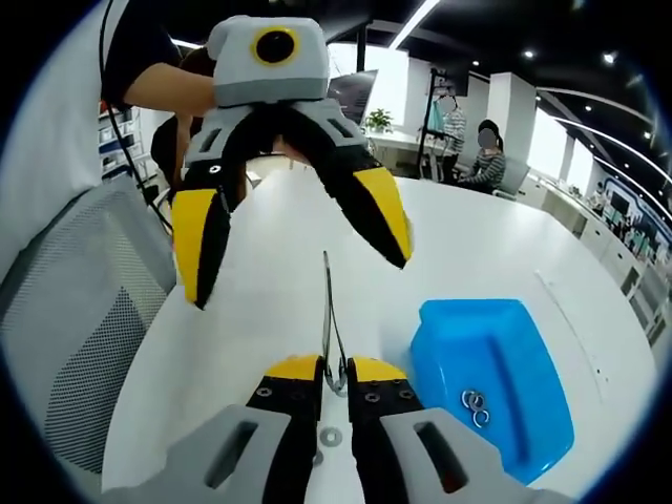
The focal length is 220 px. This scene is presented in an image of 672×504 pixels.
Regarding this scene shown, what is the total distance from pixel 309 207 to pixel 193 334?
1.006 feet

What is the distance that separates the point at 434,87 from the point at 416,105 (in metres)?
2.518

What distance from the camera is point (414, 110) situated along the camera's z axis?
3.348 m

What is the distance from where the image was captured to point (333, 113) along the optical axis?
0.124 m

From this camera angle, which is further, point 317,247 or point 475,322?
point 317,247

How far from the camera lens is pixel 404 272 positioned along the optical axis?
0.274m

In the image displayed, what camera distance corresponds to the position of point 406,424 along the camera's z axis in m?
0.049

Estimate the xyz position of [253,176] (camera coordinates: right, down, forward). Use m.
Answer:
(-0.435, -0.415, 1.047)

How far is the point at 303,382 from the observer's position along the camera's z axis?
77 mm

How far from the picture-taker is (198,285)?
0.069 metres

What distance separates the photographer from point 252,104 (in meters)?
0.113

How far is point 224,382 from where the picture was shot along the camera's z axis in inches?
5.66

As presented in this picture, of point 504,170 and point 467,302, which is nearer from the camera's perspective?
point 467,302

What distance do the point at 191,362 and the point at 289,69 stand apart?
0.240m

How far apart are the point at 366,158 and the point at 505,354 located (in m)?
0.225

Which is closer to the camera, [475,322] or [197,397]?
[197,397]

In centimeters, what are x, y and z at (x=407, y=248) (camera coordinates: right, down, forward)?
(3.1, -0.4, 9.2)

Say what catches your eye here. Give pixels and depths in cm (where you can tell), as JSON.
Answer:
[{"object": "washer", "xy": [330, 433], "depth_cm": 12.2}, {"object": "container", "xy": [494, 348], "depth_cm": 17.5}, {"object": "tweezers", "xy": [328, 315]}]
